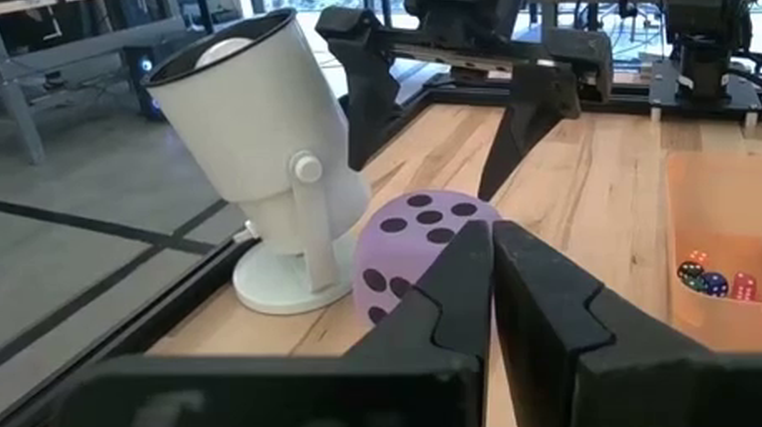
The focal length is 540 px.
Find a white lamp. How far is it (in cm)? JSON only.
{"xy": [270, 157], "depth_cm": 34.2}
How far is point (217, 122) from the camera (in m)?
0.329
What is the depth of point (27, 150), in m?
2.880
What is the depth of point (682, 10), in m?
0.623
